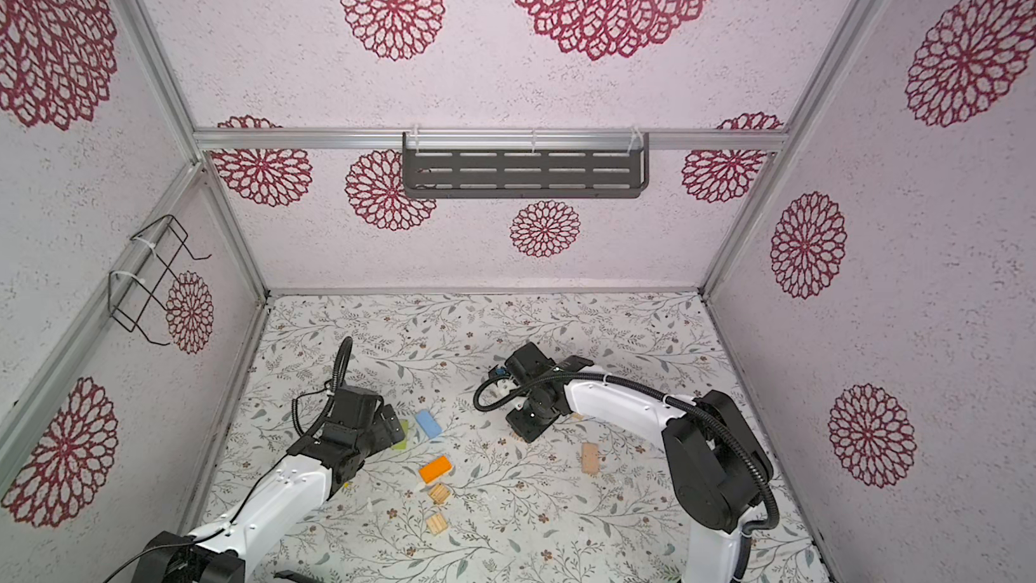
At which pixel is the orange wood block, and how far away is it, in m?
(430, 472), 0.922 m
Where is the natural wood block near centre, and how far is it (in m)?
(439, 493), 0.884 m
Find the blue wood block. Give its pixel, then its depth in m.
(430, 425), 0.983 m
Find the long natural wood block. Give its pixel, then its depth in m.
(590, 450), 0.948 m
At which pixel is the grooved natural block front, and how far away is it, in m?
(437, 523), 0.851 m
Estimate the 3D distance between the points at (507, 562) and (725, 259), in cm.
89.8
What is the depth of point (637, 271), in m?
1.260
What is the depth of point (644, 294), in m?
1.247
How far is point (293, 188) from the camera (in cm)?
105.1
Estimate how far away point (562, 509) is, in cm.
88.2
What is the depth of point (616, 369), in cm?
108.8
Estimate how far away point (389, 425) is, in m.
0.825
